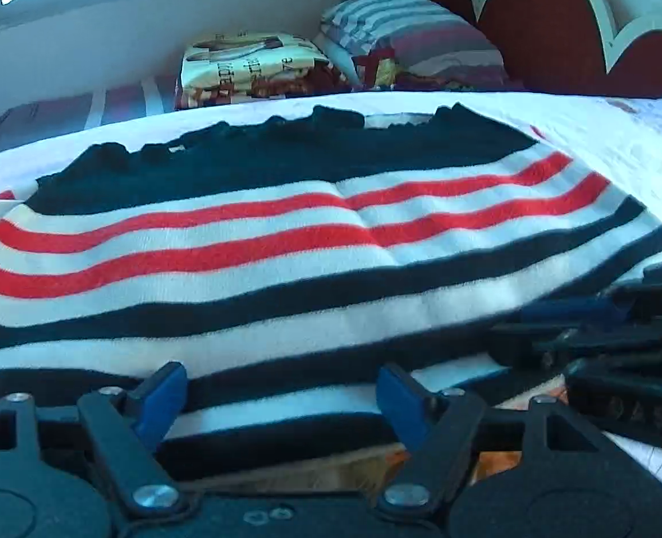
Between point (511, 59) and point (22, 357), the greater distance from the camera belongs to point (511, 59).
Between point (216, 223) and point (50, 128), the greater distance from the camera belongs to point (50, 128).
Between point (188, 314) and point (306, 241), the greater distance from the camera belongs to point (306, 241).
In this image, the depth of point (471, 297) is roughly 187 millimetres.
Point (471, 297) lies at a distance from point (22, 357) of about 200 millimetres.
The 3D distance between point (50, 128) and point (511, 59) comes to 1687 millimetres.
